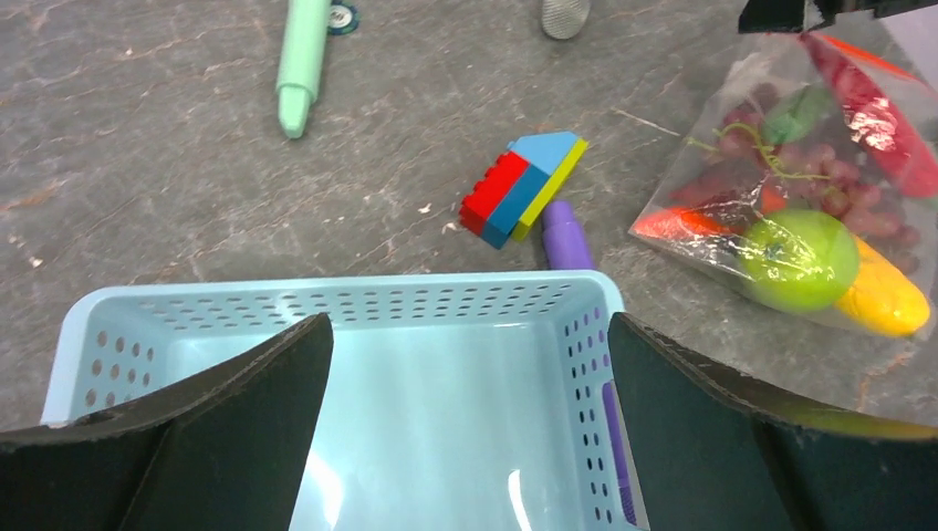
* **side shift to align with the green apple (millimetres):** 231 right
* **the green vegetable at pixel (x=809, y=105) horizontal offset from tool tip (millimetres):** 253 right
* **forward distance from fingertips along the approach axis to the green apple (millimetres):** 137
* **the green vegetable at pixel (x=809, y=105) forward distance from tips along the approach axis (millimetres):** 237
